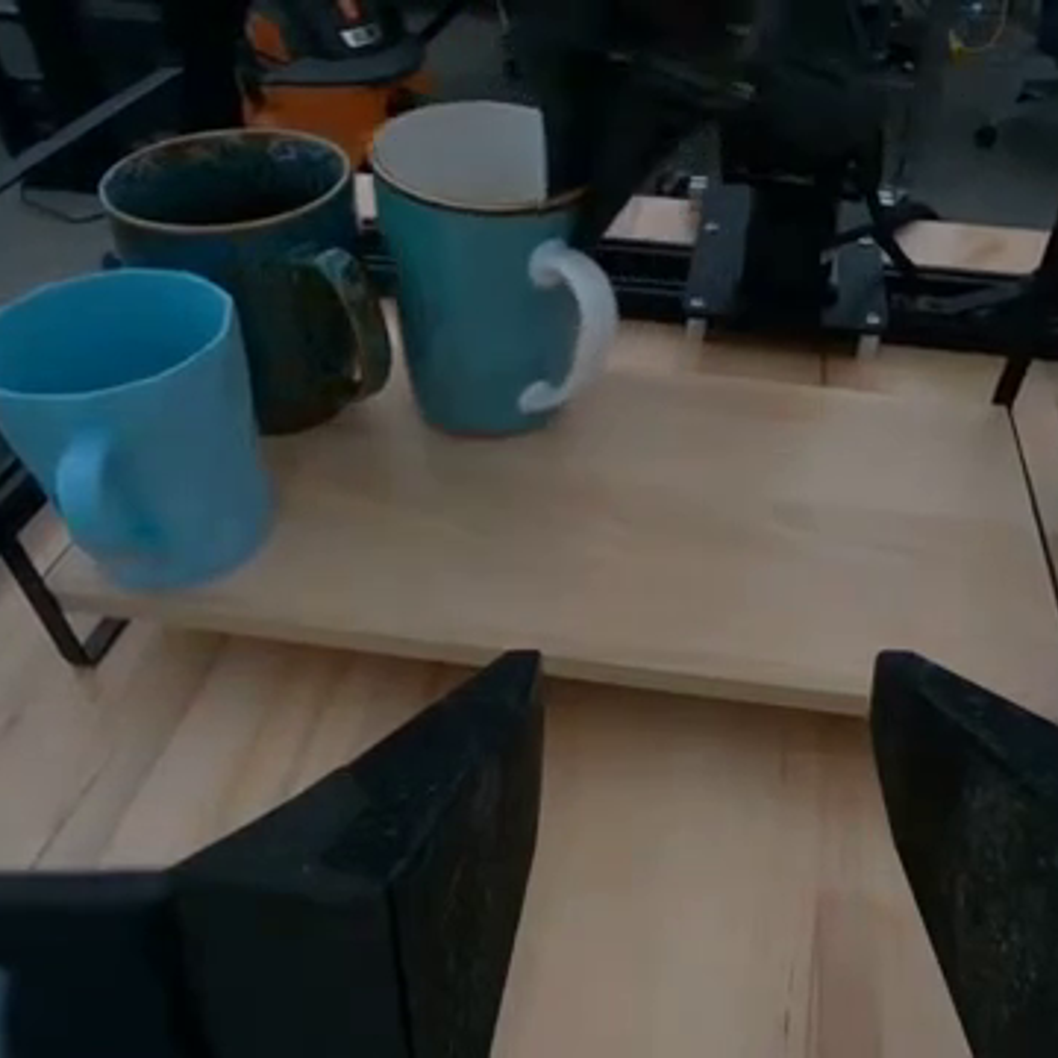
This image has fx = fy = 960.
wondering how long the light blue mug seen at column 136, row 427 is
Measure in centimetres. 12.0
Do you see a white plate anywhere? nope
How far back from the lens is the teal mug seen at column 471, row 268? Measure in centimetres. 37.0
